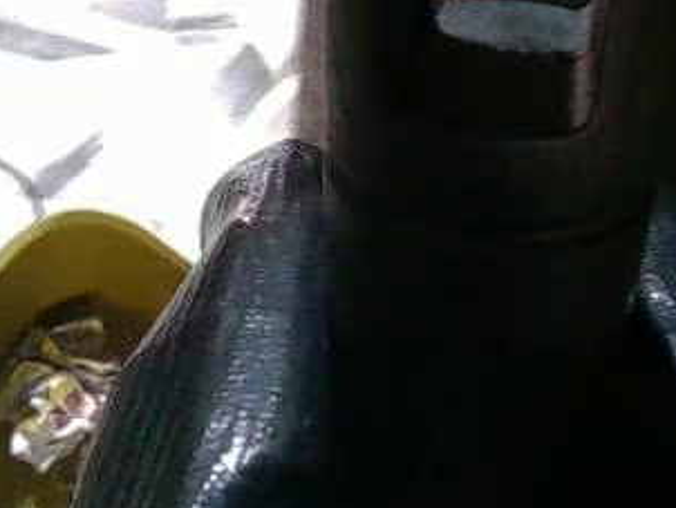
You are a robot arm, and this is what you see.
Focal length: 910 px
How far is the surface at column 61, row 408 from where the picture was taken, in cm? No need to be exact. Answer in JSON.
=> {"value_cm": 57}
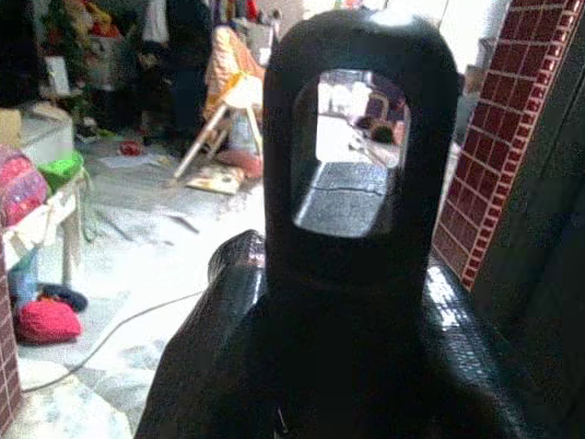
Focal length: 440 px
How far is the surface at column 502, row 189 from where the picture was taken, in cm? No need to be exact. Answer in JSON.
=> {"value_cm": 72}
